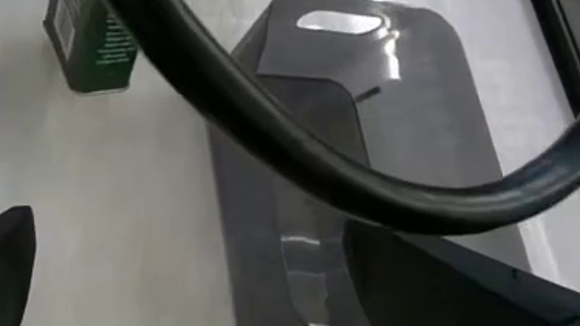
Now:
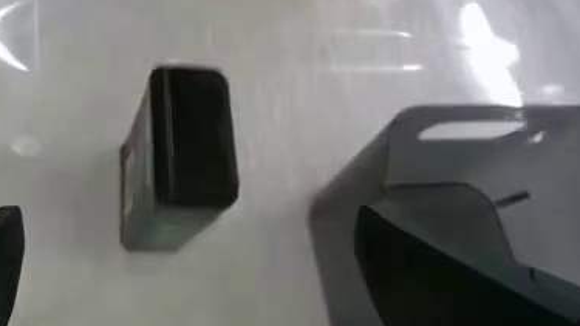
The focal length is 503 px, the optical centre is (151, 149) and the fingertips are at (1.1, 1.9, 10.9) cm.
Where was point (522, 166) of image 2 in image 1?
[377, 62]
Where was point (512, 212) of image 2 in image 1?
[367, 106]
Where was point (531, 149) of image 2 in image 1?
[385, 46]
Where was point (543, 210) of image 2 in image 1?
[390, 103]
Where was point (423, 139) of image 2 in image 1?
[298, 28]
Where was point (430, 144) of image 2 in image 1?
[304, 34]
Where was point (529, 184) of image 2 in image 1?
[382, 80]
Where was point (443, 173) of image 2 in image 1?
[313, 68]
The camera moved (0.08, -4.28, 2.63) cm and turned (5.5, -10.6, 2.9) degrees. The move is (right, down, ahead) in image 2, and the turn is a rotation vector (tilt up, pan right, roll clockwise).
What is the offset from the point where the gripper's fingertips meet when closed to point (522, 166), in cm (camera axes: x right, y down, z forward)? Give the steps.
Match in image 1: (377, 62)
Lens distortion: small
Without the rotation = (377, 62) rotated by (-5.5, 10.6, -2.9) degrees = (492, 90)
Disparity in y = 90 - 166 = -76 px
Pixels from centre = 90 - 149 = -59 px
Depth = (focal length * move down - pixels from centre * move ahead) / disparity = (503 * (-4.28) - (-59) * 2.63) / (-76) = (-2152.84 - (-155.17)) / (-76) = -1997.67 / (-76) = 26.3 cm
Right of the camera ~ 19.6 cm
Down from the camera ~ 0.9 cm
From the fingertips = (right, down, depth) - fingertips = (19.6, 0.9, 26.3) - (1.1, 1.9, 10.9) = (18.5, -1.0, 15.4) cm
Would the fingertips close on that exact spot? no
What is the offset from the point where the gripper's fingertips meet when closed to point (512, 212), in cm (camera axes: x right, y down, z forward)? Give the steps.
Match in image 1: (367, 106)
Lens distortion: small
Without the rotation = (367, 106) rotated by (-5.5, 10.6, -2.9) degrees = (485, 138)
Disparity in y = 138 - 212 = -74 px
Pixels from centre = 138 - 149 = -11 px
Depth = (focal length * move down - pixels from centre * move ahead) / disparity = (503 * (-4.28) - (-11) * 2.63) / (-74) = (-2152.84 - (-28.93)) / (-74) = -2123.91 / (-74) = 28.7 cm
Right of the camera ~ 20.9 cm
Down from the camera ~ 3.6 cm
From the fingertips = (right, down, depth) - fingertips = (20.9, 3.6, 28.7) - (1.1, 1.9, 10.9) = (19.8, 1.7, 17.8) cm
Would the fingertips close on that exact spot? no
